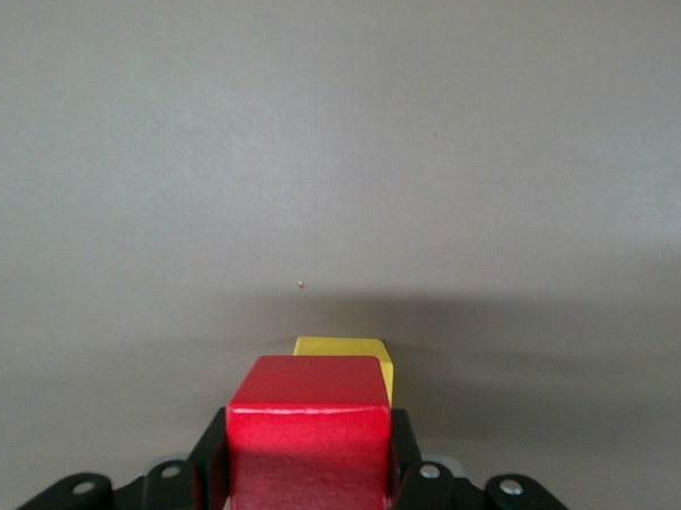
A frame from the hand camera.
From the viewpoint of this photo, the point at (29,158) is 9.7 inches away.
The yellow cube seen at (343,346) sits 9.5 inches from the camera.
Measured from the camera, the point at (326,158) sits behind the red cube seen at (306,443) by 4.4 inches.
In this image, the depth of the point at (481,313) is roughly 10.2 inches.
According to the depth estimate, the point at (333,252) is 10.0 inches from the camera.
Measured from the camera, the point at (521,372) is 10.3 inches away.
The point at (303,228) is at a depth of 10.0 inches.
